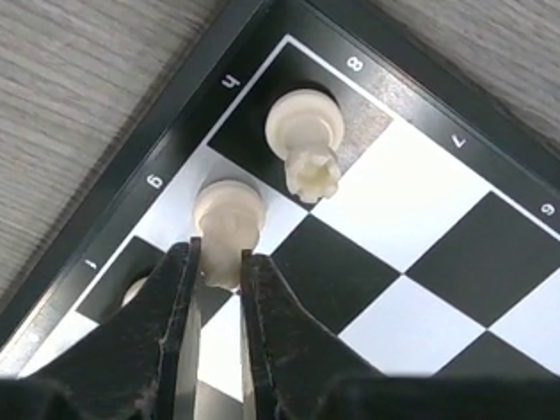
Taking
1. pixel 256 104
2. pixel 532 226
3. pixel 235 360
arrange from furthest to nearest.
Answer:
1. pixel 235 360
2. pixel 532 226
3. pixel 256 104

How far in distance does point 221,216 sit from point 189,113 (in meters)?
0.03

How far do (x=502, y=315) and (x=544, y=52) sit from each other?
71 millimetres

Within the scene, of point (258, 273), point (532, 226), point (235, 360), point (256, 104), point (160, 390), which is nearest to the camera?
point (160, 390)

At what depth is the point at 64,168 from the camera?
184mm

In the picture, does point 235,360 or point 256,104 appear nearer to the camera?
point 256,104

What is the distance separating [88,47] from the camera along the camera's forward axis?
167 mm

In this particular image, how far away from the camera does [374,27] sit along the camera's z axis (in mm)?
153

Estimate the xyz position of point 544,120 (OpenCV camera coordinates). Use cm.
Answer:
(6.8, -2.3, 18.2)

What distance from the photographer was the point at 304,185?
0.14 m

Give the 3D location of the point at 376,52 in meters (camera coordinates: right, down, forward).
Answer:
(0.021, -0.035, 0.154)

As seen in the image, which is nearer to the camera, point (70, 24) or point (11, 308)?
point (70, 24)

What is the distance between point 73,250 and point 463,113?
0.335 ft

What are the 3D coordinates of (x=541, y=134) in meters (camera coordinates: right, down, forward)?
(0.067, -0.020, 0.184)

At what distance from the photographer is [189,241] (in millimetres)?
161

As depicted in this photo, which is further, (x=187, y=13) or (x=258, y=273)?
(x=187, y=13)

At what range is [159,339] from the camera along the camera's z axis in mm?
94

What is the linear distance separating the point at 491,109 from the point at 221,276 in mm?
76

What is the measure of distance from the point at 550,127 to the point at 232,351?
0.10 metres

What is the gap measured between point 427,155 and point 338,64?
0.03m

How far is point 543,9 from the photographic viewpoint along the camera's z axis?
16.7 cm

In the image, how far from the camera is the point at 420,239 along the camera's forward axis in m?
0.18

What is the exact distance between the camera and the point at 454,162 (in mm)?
169
